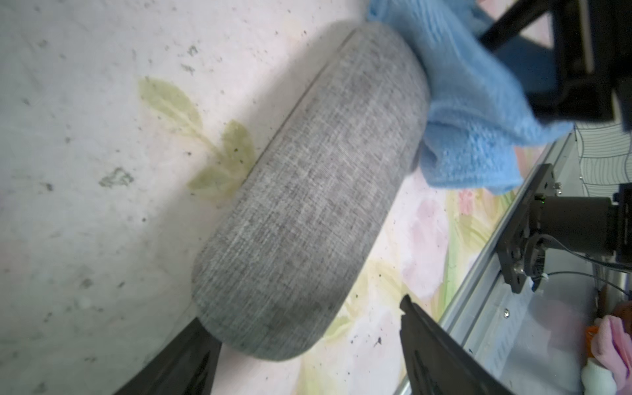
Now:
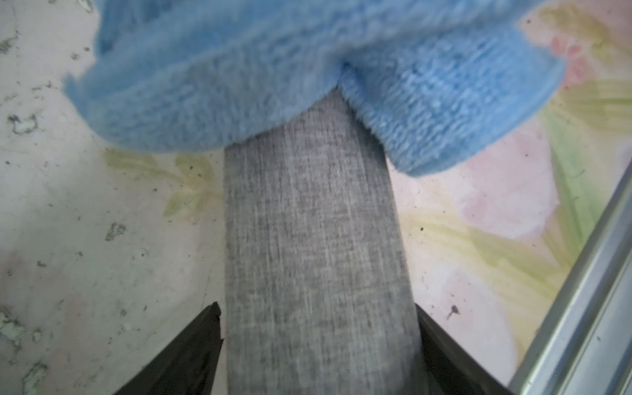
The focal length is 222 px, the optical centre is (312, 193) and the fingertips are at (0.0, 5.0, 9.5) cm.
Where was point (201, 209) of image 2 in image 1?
[230, 195]
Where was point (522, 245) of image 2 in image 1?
[422, 303]
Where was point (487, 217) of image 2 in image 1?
[412, 279]
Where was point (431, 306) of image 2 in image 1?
[367, 335]
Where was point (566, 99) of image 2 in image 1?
[460, 221]
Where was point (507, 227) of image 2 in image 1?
[418, 289]
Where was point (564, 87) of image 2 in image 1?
[461, 213]
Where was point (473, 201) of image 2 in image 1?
[409, 265]
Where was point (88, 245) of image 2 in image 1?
[66, 180]
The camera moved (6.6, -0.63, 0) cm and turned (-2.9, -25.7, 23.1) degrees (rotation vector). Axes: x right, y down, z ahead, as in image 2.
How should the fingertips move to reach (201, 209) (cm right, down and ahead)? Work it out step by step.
Same point in image 1: (230, 195)
Lens distortion: small
With the camera's turn undone = (230, 195) rotated by (2.9, 25.7, -23.1) degrees = (335, 195)
Parallax in x = 335 - 201 = 134 px
Pixels from centre = 335 - 312 = 23 px
Depth = (focal length × move right - pixels from centre × move ahead) / parallax = (222 × 6.6 - 23 × 0) / 134 = (1465.2 - 0) / 134 = 1465.2 / 134 = 10.9 cm
Right of the camera = (x - centre x) × depth / focal length = (201 - 312) × 10.9 / 222 = -5.5 cm
Down from the camera = (y - centre y) × depth / focal length = (209 - 193) × 10.9 / 222 = 0.8 cm
Offset = (right, down, depth) - fingertips = (-5.5, 0.8, 10.9) - (0.0, 5.0, 9.5) = (-5.5, -4.2, 1.4) cm
Between the fingers? no
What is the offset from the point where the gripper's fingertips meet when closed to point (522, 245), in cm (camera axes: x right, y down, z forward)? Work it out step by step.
Same point in image 1: (422, 303)
Lens distortion: small
With the camera's turn undone = (422, 303) rotated by (2.9, 25.7, -23.1) degrees = (649, 239)
Parallax in x = 649 - 522 = 127 px
Pixels from centre = 649 - 312 = 337 px
Depth = (focal length × move right - pixels from centre × move ahead) / parallax = (222 × 6.6 - 337 × 0) / 127 = (1465.2 - 0) / 127 = 1465.2 / 127 = 11.5 cm
Right of the camera ≈ 11.0 cm
Down from the camera ≈ 2.5 cm
Offset = (right, down, depth) - fingertips = (11.0, 2.5, 11.5) - (0.0, 5.0, 9.5) = (11.0, -2.5, 2.0) cm
Between the fingers? no
